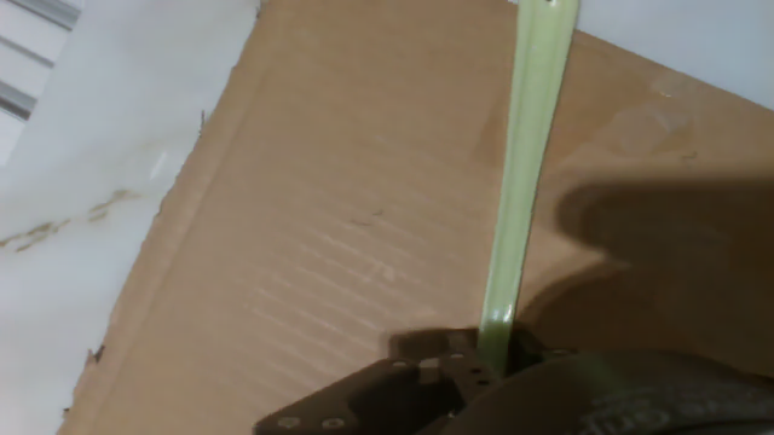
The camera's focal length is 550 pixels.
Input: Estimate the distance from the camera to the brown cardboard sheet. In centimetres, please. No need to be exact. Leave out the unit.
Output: 22
